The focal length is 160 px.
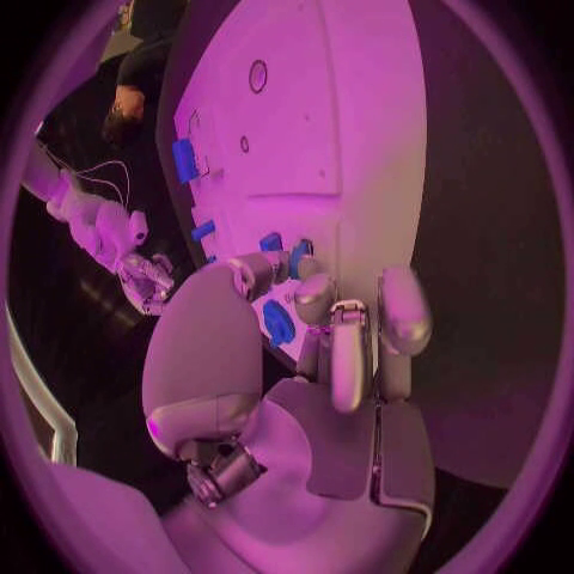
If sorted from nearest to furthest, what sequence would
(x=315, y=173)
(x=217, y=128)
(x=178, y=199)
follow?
(x=315, y=173), (x=217, y=128), (x=178, y=199)

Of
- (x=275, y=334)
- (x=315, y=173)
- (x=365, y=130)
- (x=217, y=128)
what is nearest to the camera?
(x=365, y=130)

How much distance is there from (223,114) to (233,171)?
0.187ft

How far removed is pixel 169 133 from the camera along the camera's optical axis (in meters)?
0.24

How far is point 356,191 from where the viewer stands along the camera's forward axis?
0.10 metres

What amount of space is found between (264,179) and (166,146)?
0.35 meters

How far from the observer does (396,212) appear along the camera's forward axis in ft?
0.31

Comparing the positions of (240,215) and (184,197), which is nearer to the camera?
(240,215)

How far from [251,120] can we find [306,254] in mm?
113

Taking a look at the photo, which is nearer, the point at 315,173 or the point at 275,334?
the point at 315,173

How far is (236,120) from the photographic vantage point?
12.8 cm

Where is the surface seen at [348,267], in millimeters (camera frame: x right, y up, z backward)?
(51, 14, -135)

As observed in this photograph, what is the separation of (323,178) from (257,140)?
2.77 inches

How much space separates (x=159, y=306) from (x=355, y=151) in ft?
1.24

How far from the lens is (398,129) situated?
6.9 centimetres

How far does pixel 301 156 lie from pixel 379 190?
60 millimetres

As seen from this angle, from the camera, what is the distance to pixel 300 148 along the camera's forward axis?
10.7 centimetres

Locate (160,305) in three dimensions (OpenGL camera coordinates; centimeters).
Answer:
(-26.6, -2.9, -27.9)

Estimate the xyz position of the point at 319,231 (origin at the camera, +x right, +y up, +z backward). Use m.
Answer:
(0.026, 0.038, -0.134)

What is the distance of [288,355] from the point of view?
272 mm

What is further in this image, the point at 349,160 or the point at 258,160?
the point at 258,160

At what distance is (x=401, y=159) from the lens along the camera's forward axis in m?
0.08

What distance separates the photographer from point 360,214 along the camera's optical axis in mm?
110
